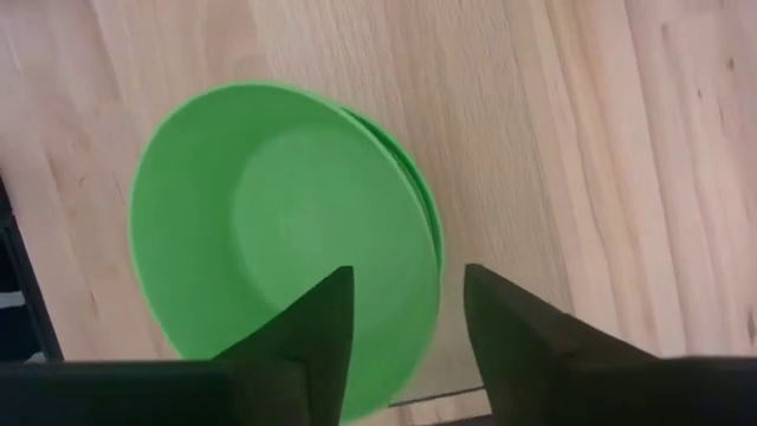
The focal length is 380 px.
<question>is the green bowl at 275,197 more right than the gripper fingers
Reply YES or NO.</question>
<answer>NO</answer>
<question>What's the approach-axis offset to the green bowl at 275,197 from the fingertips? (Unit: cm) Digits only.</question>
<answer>7.9</answer>
